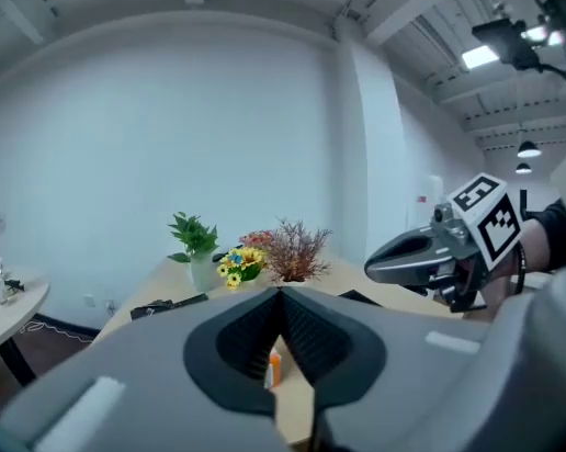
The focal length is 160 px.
Give me the depth of the spot at (183, 221). (Unit: metres) No need to be exact. Just the number. 0.63
How far is the spot at (393, 158) from where the picture was taken, in metres? No need to be exact. Just the number. 1.13
Work out how far the spot at (271, 202) is from the camera's viewpoint. (Unit: metres) No need to be exact. Just the number. 1.10
From the camera, how far is the spot at (389, 135), in metres? No need to be exact. Just the number. 1.10
Give me the depth of the spot at (318, 147). (Unit: metres) No need to be exact. Just the number. 1.16
From this vantage point, how far off is the spot at (184, 128), in metres? No need to be exact. Just the number. 0.83
